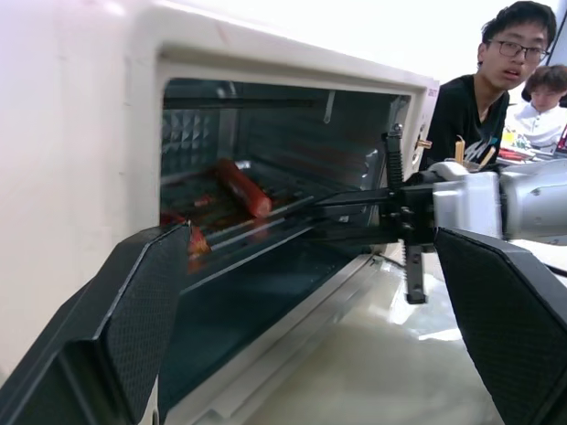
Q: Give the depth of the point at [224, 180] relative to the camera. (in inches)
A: 15.7
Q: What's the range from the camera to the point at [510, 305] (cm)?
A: 7.0
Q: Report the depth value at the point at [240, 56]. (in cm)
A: 13.7
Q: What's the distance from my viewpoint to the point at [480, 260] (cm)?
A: 8.1
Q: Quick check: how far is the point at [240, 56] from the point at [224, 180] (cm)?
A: 26.6
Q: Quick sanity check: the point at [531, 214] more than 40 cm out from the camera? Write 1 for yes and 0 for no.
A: 0
